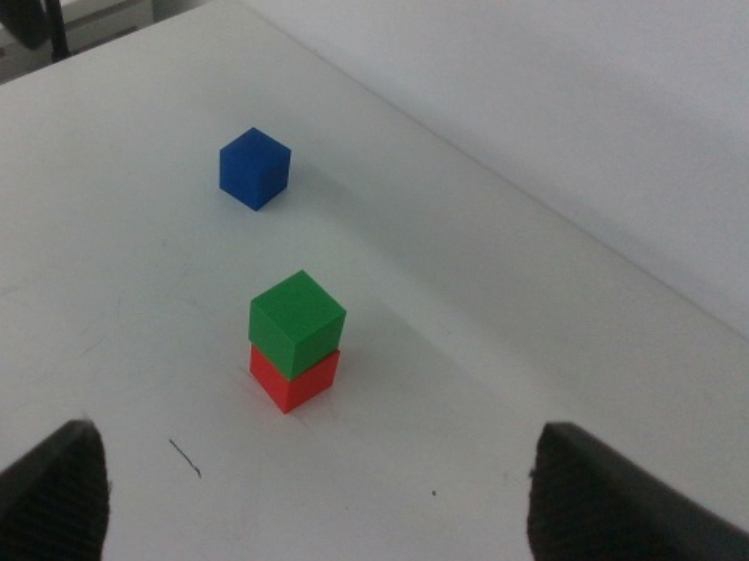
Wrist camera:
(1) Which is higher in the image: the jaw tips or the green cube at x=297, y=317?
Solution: the green cube at x=297, y=317
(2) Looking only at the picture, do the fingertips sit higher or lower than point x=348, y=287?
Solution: lower
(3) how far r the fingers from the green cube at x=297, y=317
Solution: approx. 0.380 m
